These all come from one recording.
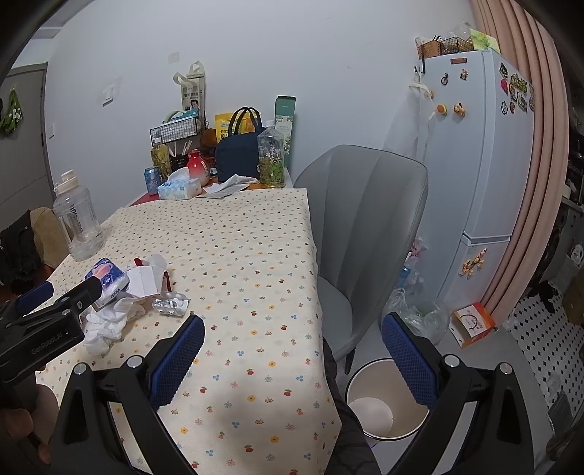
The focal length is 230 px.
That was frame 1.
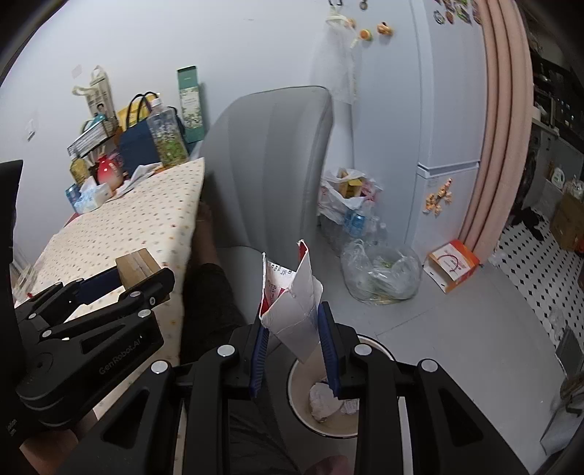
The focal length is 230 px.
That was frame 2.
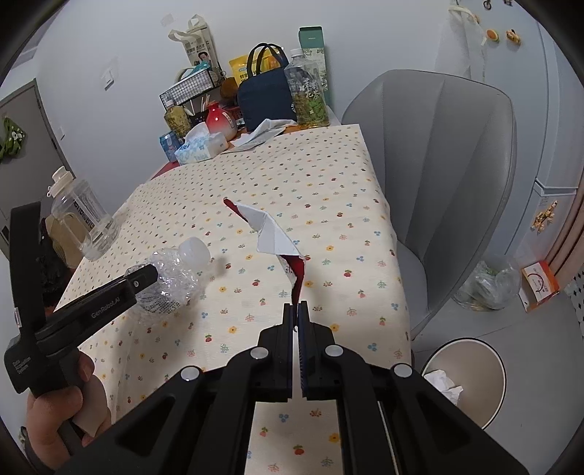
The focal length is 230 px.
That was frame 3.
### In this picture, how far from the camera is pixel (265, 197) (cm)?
33.1

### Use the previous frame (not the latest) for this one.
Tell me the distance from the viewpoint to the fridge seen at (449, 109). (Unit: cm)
52.6

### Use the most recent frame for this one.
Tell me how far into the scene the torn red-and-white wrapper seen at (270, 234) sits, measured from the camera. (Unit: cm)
11.9

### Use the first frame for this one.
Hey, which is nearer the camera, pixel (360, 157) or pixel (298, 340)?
pixel (298, 340)

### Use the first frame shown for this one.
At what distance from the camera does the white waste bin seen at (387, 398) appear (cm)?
59.2

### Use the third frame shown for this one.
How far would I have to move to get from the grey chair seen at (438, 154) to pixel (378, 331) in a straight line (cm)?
43.3

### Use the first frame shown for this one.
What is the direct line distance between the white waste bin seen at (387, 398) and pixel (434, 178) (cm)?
102.3

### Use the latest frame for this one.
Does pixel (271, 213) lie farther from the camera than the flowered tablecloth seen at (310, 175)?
no

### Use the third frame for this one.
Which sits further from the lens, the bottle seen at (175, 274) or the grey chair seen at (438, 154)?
grey chair

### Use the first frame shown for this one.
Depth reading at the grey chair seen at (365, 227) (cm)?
62.4

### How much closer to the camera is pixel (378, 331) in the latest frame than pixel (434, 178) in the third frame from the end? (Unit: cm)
78.2

